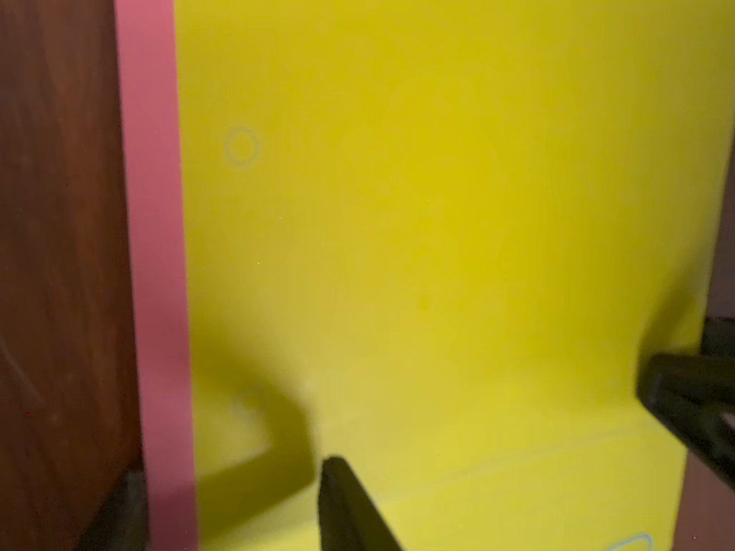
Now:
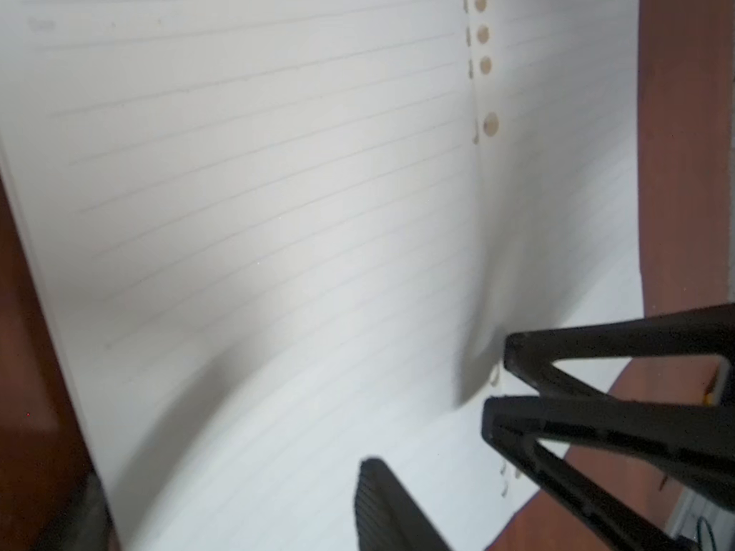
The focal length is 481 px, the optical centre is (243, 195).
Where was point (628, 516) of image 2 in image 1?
moved
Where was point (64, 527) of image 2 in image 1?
on the gripper
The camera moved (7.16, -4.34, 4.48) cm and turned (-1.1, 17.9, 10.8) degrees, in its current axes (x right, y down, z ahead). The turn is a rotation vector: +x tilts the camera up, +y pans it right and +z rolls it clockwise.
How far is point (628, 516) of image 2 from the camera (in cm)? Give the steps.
Same point in image 1: it moved, so can't triangulate
Estimated depth ≈ 13.2 cm
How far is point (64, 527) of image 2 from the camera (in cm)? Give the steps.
Same point in image 1: it moves with the camera, so can't triangulate
Estimated depth ≈ 7.4 cm
